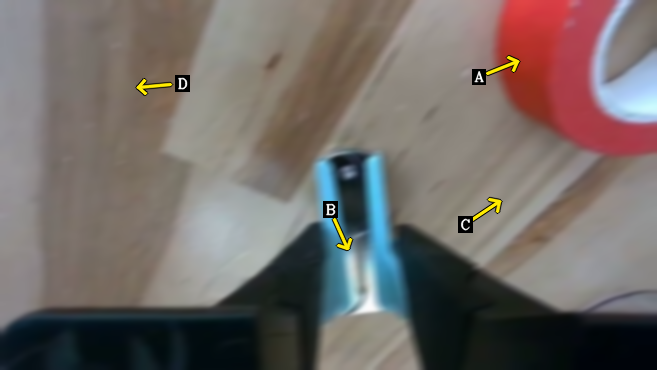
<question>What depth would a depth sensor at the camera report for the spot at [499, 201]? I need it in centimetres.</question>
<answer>Around 12.6 cm.</answer>
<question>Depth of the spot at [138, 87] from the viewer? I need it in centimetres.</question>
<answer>Around 9.5 cm.</answer>
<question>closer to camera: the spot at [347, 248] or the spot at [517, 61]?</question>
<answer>The spot at [517, 61].</answer>
